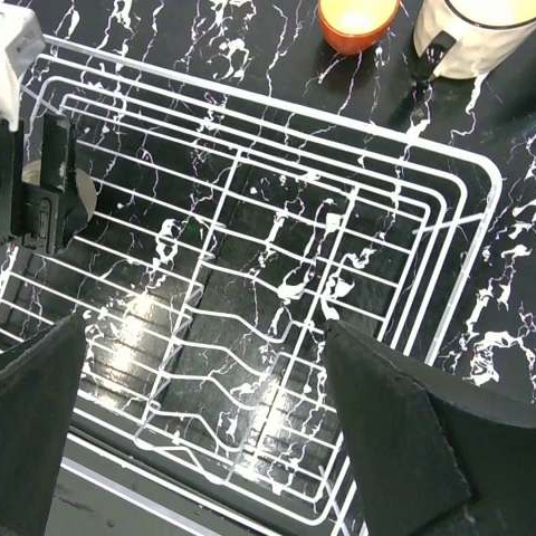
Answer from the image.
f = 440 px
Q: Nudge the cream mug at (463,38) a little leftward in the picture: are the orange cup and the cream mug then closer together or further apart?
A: closer together
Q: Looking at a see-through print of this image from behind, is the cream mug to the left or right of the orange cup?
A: left
